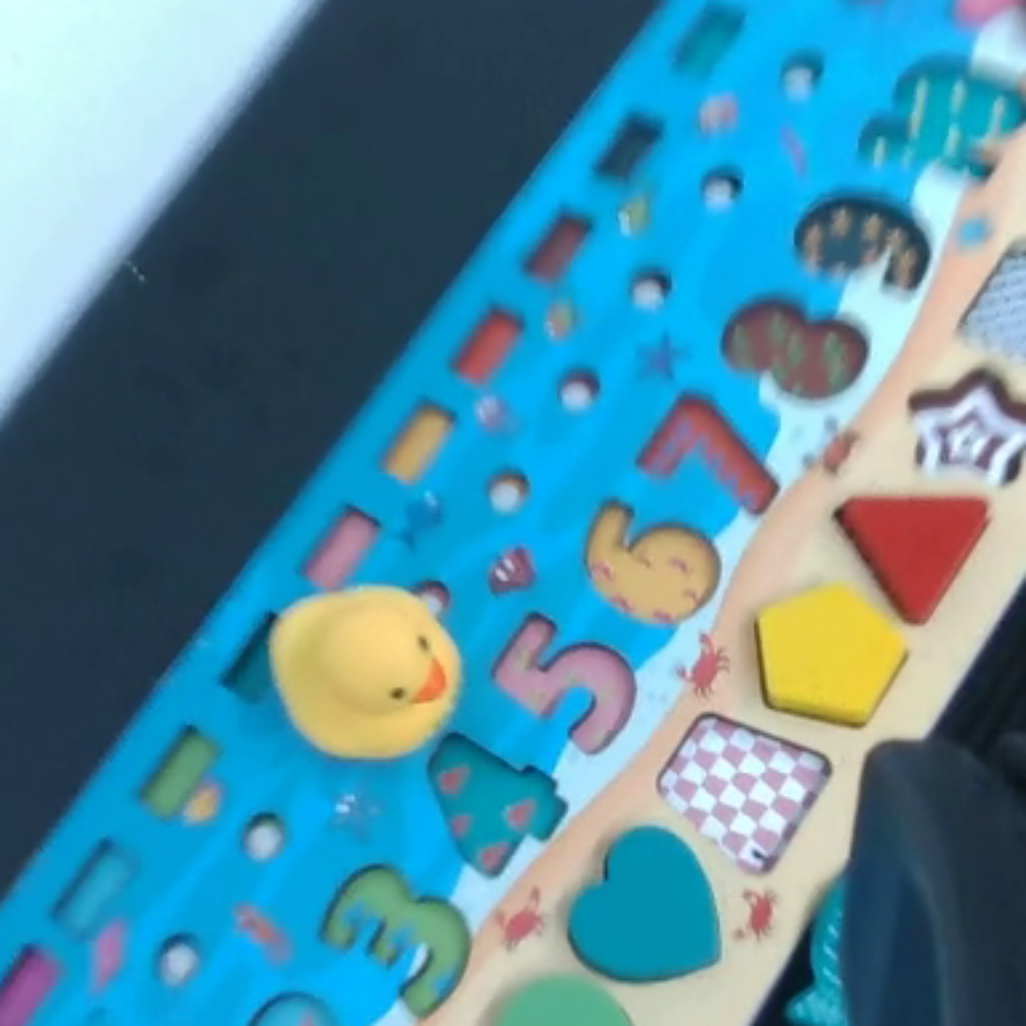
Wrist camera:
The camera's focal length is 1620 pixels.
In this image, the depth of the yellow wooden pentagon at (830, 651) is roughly 0.39m.
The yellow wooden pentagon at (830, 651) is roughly 0.03m across.
